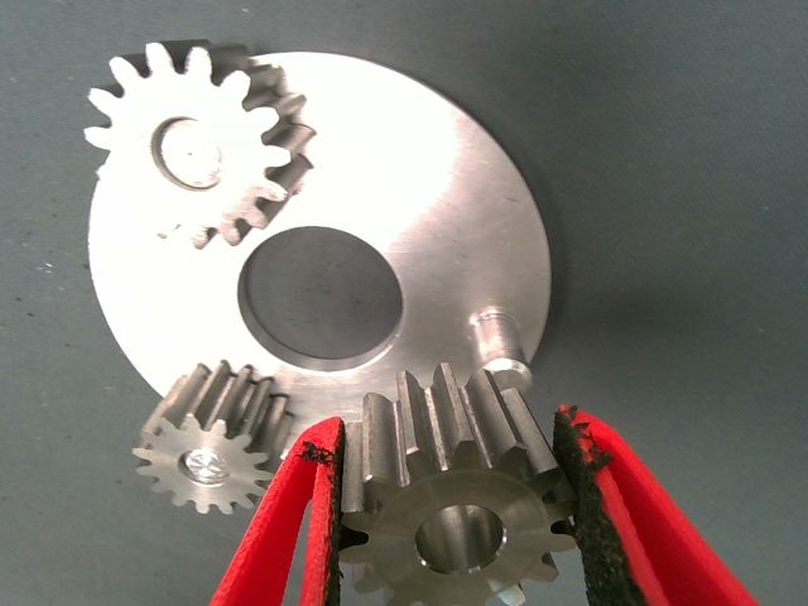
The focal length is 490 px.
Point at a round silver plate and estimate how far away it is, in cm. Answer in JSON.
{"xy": [410, 177], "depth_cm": 12.9}
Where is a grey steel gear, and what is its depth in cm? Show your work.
Position in the image: (456, 489)
Endpoints: (344, 485), (567, 485)
Size in the image = 567 − 344 = 223 px
Actual size ≈ 3.8 cm
Depth = focal length × actual size ÷ size in the image = 490 × 3.8 ÷ 223 = 8.3 cm
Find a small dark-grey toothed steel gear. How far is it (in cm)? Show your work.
Position in the image: (206, 133)
Endpoints: (139, 191), (265, 65)
Size in the image = √((265 − 139)² + (191 − 65)²) = 178 px
Actual size ≈ 3.8 cm
Depth = focal length × actual size ÷ size in the image = 490 × 3.8 ÷ 178 = 10.5 cm
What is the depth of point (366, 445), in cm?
8.6
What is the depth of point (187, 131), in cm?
9.9
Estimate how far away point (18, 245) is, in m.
0.14
